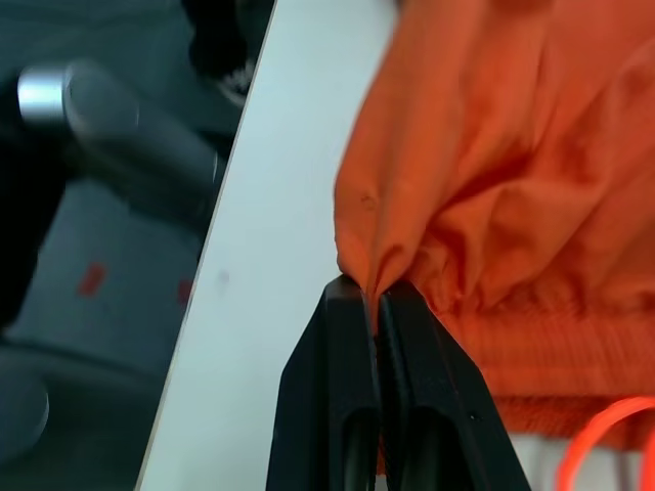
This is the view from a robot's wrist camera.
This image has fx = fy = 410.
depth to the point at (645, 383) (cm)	10.0
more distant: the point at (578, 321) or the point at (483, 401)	point at (578, 321)
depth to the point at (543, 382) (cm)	10.1
